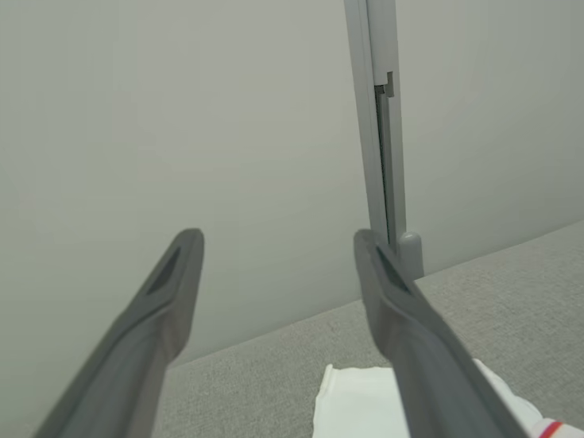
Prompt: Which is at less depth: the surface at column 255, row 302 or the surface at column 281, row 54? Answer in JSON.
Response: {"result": "surface at column 281, row 54"}

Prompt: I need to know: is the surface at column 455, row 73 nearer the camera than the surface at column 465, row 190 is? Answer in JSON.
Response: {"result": true}

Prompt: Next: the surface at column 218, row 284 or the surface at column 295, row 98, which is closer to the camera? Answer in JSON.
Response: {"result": "surface at column 295, row 98"}

